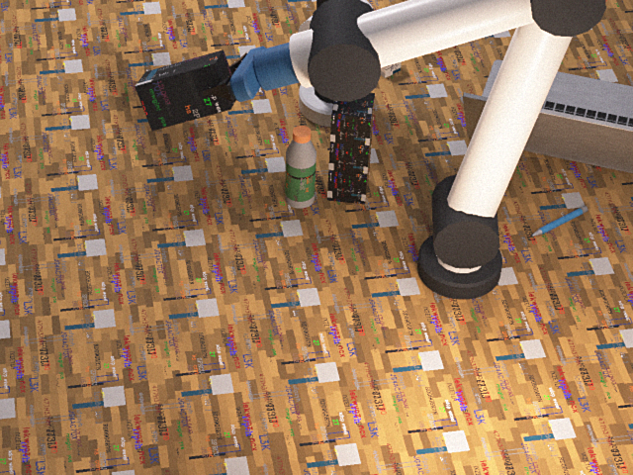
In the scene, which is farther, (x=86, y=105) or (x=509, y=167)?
(x=86, y=105)

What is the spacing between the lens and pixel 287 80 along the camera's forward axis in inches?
95.43

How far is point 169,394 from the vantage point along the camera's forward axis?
2517 millimetres

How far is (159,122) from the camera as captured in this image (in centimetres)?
248.1

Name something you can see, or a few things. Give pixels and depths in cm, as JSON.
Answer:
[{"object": "box", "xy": [350, 149], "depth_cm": 276.1}, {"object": "bottle", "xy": [300, 169], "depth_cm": 276.8}]

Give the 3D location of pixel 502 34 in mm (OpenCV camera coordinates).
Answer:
(356, -389, 3206)

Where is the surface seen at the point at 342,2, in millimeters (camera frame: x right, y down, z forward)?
(38, -337, 2409)

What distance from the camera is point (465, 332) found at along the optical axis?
2.630 m

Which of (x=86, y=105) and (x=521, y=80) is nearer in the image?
(x=521, y=80)

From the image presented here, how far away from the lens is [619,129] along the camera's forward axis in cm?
272.1

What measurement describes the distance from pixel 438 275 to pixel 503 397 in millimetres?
243

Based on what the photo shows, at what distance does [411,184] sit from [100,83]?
614 millimetres

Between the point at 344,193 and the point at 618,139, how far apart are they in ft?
1.521

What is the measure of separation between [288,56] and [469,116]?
542mm

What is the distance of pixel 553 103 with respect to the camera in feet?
9.960

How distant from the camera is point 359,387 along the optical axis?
8.332 feet

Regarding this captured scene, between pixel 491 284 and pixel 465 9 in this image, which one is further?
pixel 491 284

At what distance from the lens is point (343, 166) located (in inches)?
109.75
